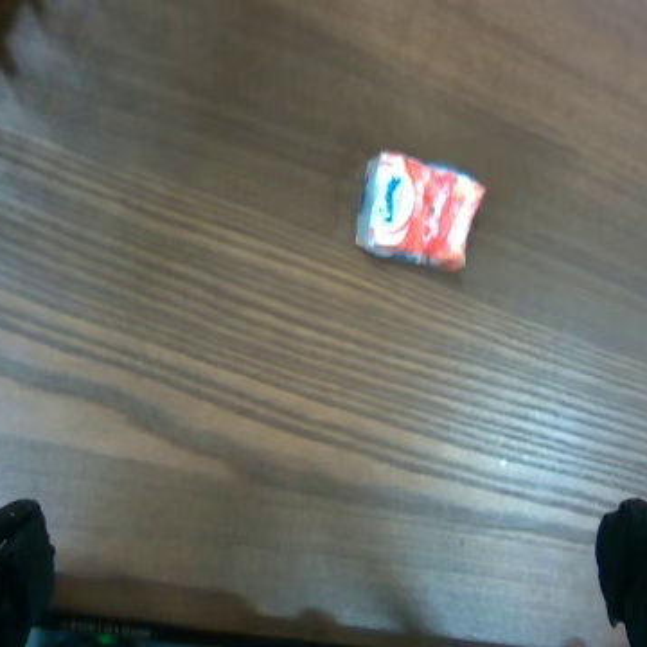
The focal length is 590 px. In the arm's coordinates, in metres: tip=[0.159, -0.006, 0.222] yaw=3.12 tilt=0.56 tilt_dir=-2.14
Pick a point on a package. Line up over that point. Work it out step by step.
Package: at (423, 196)
Going straight down, the gripper lands at: (195, 389)
Offset right in the picture ≈ 0.123 m
Offset up in the picture ≈ 0.111 m
Picture right, in the arm's axes = (cos(yaw), sin(yaw)) = (cos(3.12), sin(3.12)) = (-1.000, 0.022)
Picture up, in the arm's axes = (-sin(yaw), cos(yaw)) = (-0.022, -1.000)
Move = offset right * picture right + offset up * picture up = 0.123 * (-1.000, 0.022) + 0.111 * (-0.022, -1.000) = (-0.125, -0.108) m
Goal = tip + move = (0.159, -0.006) + (-0.125, -0.108) = (0.034, -0.114) m
Length of the move = sqrt((-0.125)^2 + (-0.108)^2) = 0.165 m
Lined up to begin with (within 0.02 m)? 0.165 >= 0.02, so no
